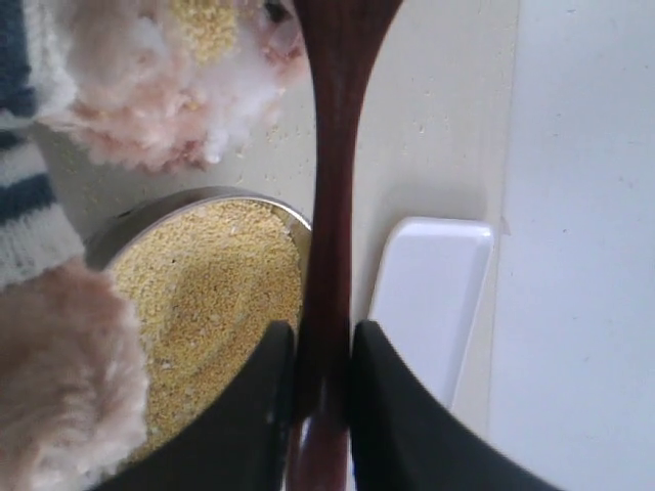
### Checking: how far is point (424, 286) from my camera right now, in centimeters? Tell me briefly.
Close to 45.2 centimeters.

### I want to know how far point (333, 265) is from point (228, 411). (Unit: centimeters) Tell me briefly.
3.7 centimeters or so.

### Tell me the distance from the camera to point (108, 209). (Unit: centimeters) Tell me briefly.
About 22.6 centimeters from the camera.

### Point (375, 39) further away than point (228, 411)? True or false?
True

